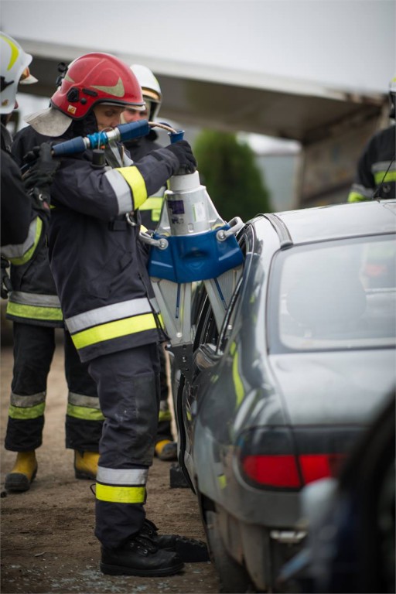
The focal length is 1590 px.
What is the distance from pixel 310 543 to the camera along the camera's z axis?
11.1ft

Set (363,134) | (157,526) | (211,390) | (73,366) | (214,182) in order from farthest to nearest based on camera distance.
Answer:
(214,182)
(363,134)
(73,366)
(157,526)
(211,390)

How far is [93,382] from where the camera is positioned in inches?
358

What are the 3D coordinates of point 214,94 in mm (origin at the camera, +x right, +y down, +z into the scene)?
(252, -3061, 24014)

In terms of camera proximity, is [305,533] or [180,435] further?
[180,435]

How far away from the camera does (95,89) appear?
637cm

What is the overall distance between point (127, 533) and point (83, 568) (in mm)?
390

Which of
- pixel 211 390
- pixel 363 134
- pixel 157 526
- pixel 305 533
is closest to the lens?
pixel 305 533

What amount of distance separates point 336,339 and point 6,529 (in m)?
2.94

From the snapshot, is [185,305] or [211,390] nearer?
[211,390]

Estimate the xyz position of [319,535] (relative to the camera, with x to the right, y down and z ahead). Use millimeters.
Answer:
(254, 501, 3329)

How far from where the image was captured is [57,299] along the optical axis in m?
9.14

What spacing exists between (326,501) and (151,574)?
115 inches

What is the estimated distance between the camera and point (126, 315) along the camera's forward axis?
6.27 m

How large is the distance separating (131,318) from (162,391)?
406 cm

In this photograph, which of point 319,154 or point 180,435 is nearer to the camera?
point 180,435

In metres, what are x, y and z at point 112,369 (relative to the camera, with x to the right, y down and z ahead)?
(-0.34, 0.29, 6.26)

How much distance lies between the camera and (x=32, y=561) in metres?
6.61

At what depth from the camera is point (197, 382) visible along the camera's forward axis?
616cm

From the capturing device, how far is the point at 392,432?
10.8 feet

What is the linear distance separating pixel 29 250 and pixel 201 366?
86 cm

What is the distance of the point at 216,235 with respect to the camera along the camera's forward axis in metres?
6.59

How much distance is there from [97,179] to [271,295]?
3.18 ft
